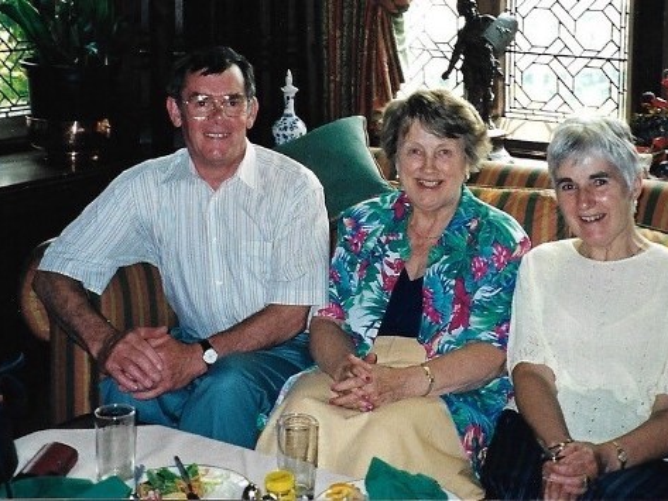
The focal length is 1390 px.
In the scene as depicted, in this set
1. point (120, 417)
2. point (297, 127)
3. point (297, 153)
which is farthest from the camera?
point (297, 127)

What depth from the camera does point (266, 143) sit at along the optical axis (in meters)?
5.01

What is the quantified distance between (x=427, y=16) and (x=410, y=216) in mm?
2104

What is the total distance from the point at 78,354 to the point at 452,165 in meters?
0.97

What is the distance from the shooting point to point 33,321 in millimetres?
3320

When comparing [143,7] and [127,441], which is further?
[143,7]

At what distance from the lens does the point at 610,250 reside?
8.90 ft

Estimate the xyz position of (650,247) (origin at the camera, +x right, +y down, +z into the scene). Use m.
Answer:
(0.62, -0.01, 2.70)

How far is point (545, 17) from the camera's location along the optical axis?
4.73 meters

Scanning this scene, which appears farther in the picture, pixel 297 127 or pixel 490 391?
pixel 297 127

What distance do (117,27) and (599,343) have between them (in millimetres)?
2654

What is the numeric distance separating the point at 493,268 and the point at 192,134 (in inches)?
31.8

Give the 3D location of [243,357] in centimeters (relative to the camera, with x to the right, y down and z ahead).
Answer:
(-20, 24, 310)

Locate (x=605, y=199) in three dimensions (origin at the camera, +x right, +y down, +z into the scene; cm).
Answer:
(52, -10, 268)

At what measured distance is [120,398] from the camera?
3.08 meters

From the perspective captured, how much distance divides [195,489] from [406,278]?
948 mm

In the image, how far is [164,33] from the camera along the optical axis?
4882 millimetres

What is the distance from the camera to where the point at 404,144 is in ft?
9.83

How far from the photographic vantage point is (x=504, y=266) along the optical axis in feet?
9.40

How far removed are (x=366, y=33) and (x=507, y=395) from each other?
2116mm

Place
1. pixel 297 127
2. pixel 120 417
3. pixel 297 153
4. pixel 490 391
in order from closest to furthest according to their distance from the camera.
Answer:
pixel 120 417, pixel 490 391, pixel 297 153, pixel 297 127

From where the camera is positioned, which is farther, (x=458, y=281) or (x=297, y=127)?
(x=297, y=127)

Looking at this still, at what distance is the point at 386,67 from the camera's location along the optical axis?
4.71 metres
